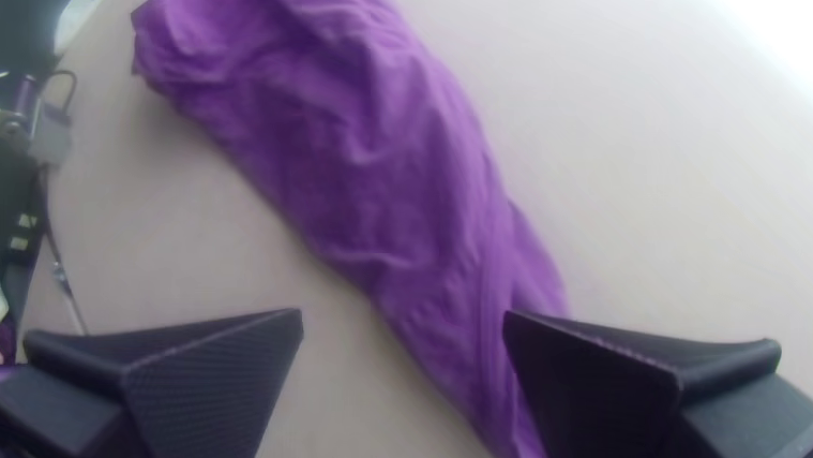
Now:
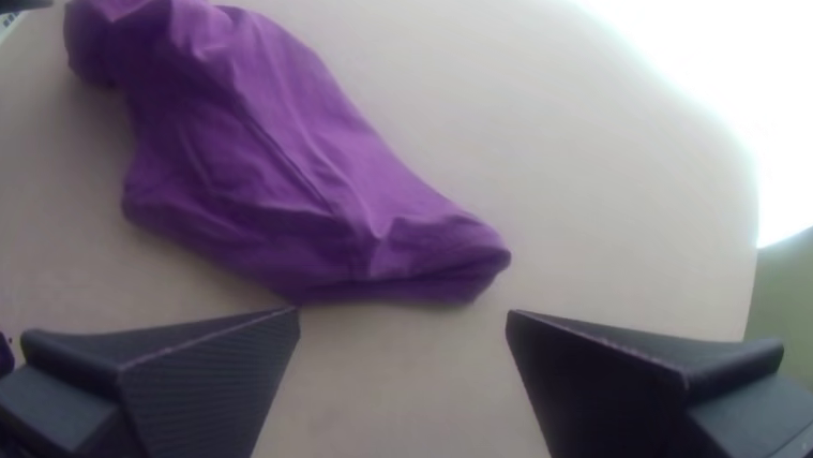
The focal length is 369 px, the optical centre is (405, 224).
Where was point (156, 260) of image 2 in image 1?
[321, 295]
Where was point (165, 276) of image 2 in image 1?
[333, 315]
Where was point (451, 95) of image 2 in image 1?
[663, 115]
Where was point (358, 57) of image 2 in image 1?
[558, 52]
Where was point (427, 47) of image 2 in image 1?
[632, 48]
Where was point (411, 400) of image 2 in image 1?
hidden
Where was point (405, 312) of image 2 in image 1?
hidden
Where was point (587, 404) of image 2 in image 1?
on the gripper
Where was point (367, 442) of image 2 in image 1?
out of view
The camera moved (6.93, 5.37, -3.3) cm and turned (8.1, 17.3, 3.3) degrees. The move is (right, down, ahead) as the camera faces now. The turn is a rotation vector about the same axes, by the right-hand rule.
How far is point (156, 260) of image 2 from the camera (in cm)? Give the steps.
Same point in image 1: (321, 295)
Lens distortion: too large to triangulate
Depth ≈ 22.5 cm
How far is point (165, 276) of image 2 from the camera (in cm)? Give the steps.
Same point in image 1: (333, 315)
Lens distortion: too large to triangulate
Depth ≈ 22.3 cm
